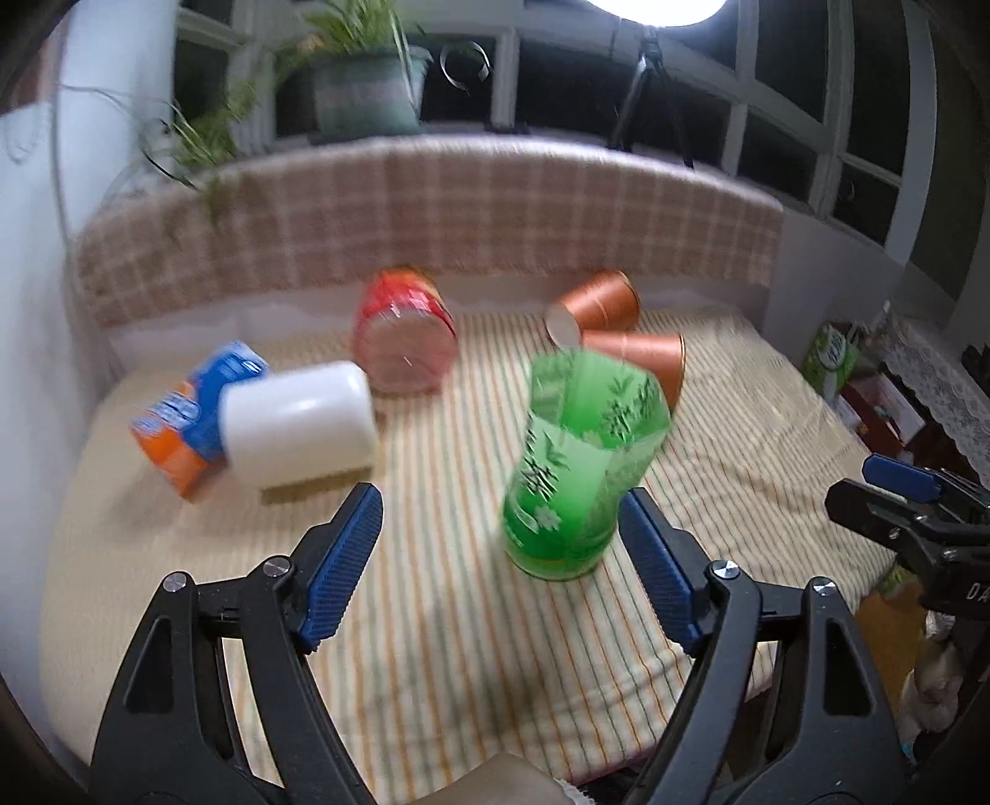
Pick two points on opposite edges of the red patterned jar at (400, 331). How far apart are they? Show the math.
Physical size ≈ 8.0 cm
Opposite edges: (352, 331), (456, 331)
Size in pixels = 456 - 352 = 104 px
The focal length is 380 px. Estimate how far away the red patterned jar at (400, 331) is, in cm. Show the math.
Distance from the camera = focal length × physical size / size in pixels = 380 × 8.0 / 104 = 29.2 cm
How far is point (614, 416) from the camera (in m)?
0.16
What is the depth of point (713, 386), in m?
0.36
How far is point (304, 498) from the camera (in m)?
0.23
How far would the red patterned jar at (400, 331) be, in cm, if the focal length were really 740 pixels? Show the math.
Distance from the camera = focal length × physical size / size in pixels = 740 × 8.0 / 104 = 56.9 cm
